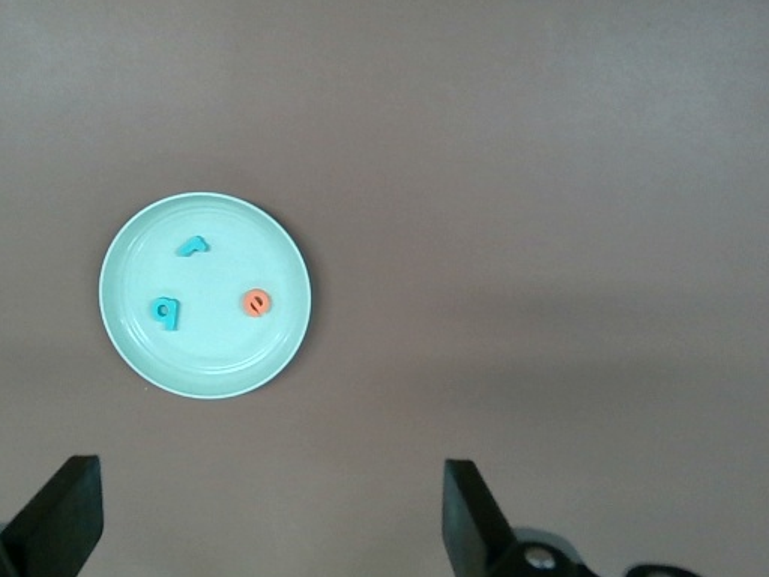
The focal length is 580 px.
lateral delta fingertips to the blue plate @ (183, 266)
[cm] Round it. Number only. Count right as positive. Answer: -11
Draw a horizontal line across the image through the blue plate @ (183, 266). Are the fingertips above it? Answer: no
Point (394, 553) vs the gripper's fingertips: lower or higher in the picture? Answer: lower
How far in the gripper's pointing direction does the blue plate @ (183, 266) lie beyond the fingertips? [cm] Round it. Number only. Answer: 40
